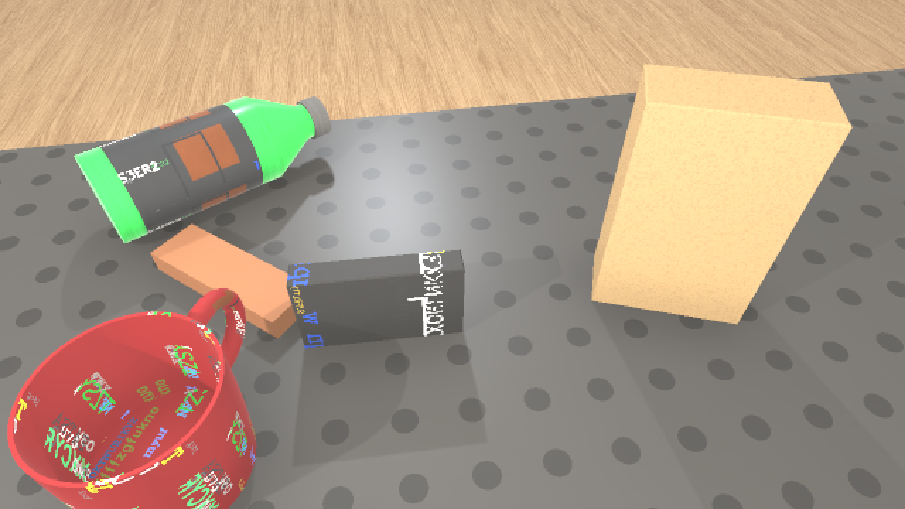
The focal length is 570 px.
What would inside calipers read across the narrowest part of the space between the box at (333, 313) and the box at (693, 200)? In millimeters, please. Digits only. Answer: 83
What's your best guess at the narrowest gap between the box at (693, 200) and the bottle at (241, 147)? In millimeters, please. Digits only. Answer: 220
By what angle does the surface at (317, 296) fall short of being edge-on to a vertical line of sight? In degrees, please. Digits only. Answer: 0
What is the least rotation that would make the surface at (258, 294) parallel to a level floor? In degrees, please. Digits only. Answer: 0
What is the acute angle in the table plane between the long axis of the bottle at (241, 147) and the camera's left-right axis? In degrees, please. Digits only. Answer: 40
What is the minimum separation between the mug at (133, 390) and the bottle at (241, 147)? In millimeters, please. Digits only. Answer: 110
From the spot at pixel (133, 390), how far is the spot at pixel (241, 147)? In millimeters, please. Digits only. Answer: 175
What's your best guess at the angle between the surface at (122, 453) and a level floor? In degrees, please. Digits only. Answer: 0
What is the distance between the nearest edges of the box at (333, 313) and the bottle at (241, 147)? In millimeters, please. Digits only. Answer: 121
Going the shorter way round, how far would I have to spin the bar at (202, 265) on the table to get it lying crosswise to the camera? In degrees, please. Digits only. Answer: 32
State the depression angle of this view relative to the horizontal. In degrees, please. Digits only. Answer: 45
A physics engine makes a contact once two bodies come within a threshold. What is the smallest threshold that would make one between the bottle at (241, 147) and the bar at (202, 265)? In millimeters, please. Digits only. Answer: 11
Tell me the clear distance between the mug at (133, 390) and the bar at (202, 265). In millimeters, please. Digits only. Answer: 16
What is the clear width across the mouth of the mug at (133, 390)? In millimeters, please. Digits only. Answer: 77
